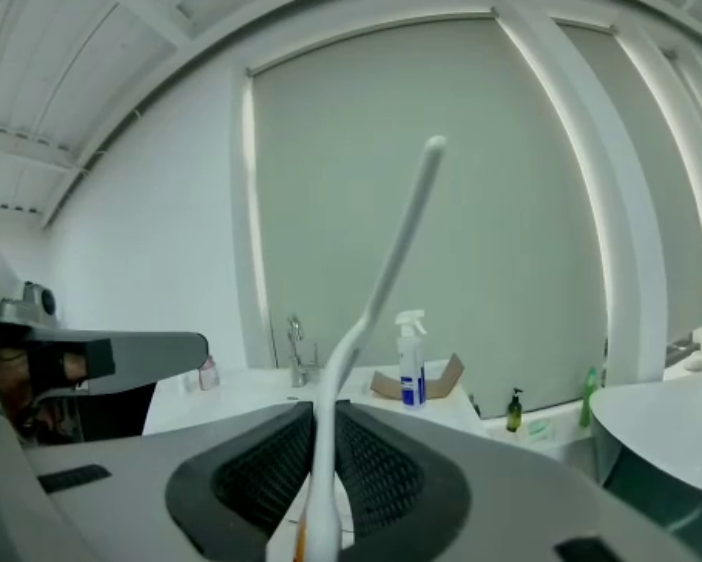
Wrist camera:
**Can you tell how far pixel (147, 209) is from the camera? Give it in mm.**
Estimated at 1045 mm.

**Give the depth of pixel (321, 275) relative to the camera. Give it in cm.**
102.5 cm.

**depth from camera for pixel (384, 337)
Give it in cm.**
96.7 cm or so.

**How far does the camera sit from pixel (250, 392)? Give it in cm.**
I'd say 74.1 cm.

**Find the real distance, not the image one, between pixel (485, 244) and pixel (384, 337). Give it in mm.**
Looks like 564 mm.

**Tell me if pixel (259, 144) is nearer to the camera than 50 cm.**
No

